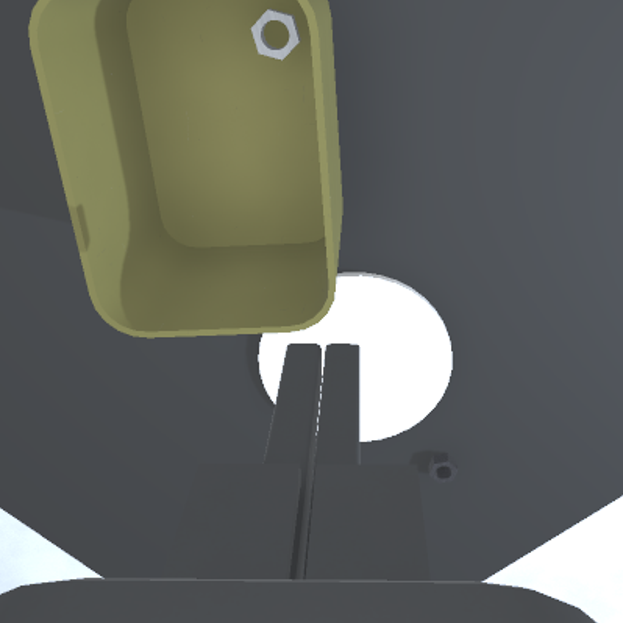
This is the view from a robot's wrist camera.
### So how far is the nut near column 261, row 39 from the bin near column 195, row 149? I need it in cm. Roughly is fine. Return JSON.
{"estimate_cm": 5}

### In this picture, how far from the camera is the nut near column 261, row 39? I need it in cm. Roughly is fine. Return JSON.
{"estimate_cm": 25}

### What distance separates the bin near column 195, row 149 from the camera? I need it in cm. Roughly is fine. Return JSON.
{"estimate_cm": 28}

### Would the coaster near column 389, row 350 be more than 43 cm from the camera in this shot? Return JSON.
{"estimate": false}

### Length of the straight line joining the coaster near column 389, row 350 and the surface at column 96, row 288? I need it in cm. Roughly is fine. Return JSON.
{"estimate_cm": 14}

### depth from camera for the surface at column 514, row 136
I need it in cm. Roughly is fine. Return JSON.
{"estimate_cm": 27}

